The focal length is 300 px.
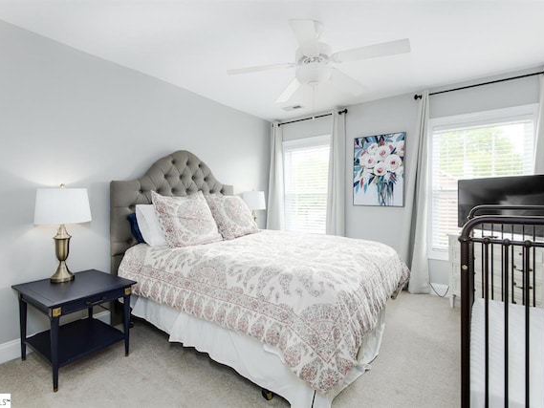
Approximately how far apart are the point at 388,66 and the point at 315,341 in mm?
2803

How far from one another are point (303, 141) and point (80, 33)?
127 inches

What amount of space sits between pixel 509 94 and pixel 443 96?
0.64 metres

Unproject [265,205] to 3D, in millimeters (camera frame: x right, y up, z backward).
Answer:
(-108, -30, -4805)

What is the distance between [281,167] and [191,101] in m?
1.90

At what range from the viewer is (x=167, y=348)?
8.03 feet

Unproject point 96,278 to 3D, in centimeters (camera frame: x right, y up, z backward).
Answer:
(-145, -62, -247)

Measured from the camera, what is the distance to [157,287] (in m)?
2.43

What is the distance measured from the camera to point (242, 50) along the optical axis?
273 centimetres

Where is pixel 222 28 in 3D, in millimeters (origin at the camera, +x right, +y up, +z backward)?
(-400, 1417, -2401)

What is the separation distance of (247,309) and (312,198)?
3.21m

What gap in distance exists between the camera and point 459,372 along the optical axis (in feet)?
6.99

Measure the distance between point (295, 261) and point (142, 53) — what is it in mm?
2374

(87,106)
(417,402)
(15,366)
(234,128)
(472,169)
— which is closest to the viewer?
(417,402)

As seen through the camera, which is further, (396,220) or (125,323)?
(396,220)

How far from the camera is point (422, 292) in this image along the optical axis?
3741 mm

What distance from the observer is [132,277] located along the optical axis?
265 centimetres

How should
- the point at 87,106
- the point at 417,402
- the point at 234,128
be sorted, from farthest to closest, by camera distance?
the point at 234,128 > the point at 87,106 > the point at 417,402

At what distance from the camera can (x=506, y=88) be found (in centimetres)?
325

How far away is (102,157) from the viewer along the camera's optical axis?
9.47 feet

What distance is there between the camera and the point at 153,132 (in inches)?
131

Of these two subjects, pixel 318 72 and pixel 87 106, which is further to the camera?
pixel 87 106

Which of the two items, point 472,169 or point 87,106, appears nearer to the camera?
point 87,106
